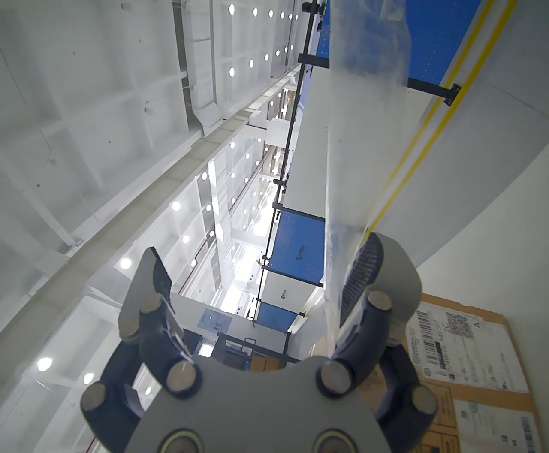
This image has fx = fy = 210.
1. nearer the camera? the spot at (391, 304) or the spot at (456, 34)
the spot at (391, 304)
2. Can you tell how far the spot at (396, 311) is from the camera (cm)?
6.9 centimetres
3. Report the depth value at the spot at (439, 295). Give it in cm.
33.8 centimetres
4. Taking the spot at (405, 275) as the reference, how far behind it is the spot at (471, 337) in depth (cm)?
10.7 centimetres
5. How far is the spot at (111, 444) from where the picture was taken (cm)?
5.2 centimetres
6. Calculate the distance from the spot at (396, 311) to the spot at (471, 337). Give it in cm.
20.8 centimetres
